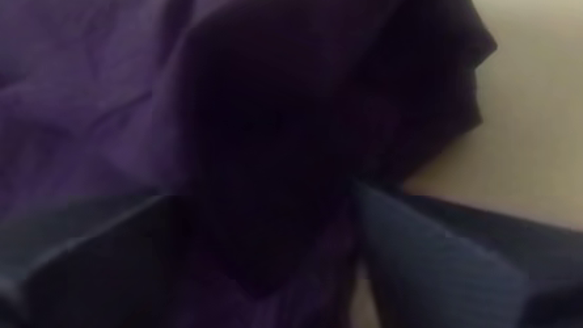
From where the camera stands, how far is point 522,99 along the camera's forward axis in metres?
0.211

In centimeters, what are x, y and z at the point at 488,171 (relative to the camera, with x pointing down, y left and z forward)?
(0.6, -8.9, 19.2)

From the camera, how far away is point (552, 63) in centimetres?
22.3

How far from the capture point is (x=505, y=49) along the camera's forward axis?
0.229m

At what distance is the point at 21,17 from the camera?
7.38 inches

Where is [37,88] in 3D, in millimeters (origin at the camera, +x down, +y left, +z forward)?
(-31, 120, 187)

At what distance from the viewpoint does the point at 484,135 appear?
20.1 cm

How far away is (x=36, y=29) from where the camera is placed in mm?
187

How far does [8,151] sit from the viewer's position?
19.6 centimetres

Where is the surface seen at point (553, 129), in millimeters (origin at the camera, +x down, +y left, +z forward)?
(-12, -133, 201)

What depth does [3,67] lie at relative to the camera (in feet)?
0.628

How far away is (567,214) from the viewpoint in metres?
0.178
